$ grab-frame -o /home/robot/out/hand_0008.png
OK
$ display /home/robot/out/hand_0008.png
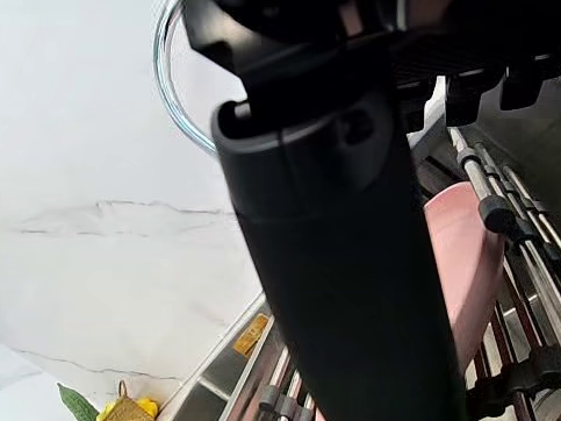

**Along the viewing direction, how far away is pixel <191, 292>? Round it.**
59 centimeters

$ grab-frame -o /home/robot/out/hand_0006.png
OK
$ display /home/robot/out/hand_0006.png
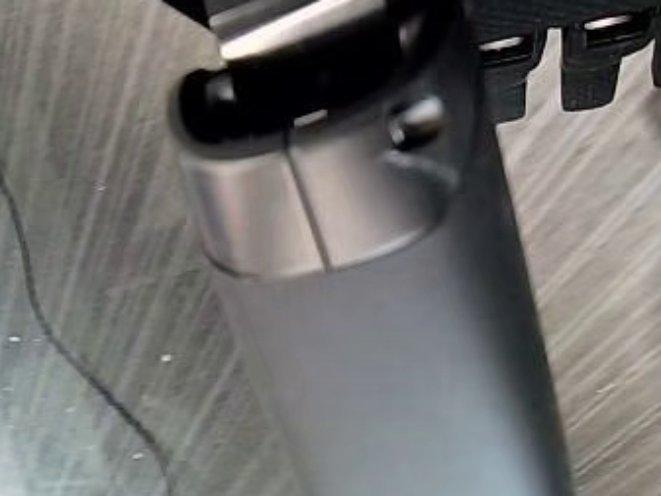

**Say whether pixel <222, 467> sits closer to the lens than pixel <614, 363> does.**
no

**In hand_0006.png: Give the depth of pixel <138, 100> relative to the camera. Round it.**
74 centimeters

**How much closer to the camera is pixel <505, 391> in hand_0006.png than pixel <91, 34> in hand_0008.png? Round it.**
43 centimeters

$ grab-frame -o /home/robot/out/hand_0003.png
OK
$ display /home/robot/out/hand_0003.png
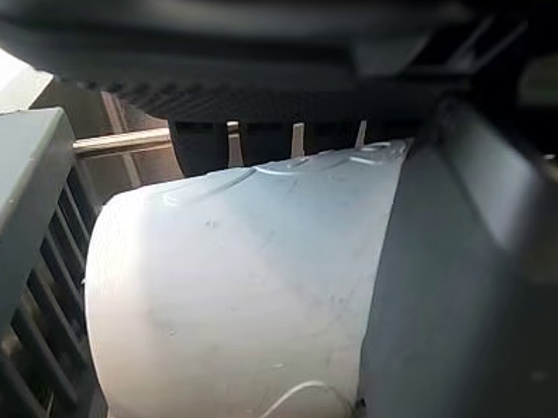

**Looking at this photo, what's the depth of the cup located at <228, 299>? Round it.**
8 centimeters

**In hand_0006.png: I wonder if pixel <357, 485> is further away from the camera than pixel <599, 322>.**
no

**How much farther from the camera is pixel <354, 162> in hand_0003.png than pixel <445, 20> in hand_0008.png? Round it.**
4 centimeters

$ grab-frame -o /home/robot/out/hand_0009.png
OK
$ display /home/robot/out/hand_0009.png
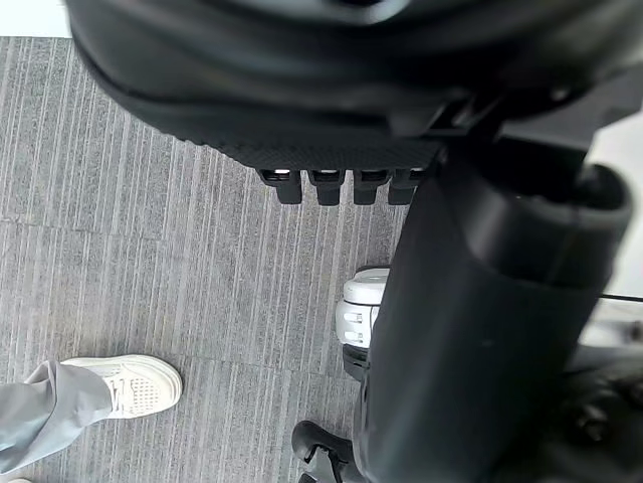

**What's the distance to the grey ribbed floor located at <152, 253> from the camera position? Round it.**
65 centimeters

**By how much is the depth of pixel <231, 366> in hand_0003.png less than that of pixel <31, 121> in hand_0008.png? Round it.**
45 centimeters

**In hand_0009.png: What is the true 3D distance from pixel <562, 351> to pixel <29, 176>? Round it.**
96 centimeters

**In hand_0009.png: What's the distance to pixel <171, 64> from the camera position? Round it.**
5 centimeters

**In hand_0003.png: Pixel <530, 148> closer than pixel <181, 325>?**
yes

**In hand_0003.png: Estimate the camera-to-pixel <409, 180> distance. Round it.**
6 centimeters

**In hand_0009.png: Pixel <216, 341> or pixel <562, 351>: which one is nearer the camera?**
pixel <562, 351>

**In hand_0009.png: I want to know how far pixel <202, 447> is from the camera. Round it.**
64 centimeters

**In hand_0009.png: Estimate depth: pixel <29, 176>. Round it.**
66 centimeters

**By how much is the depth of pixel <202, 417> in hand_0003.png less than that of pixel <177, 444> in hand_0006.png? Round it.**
82 centimeters

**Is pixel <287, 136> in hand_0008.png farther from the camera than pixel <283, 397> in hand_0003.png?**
no

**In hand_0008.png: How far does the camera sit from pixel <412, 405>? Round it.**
6 centimeters

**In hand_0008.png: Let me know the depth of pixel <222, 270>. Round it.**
58 centimeters

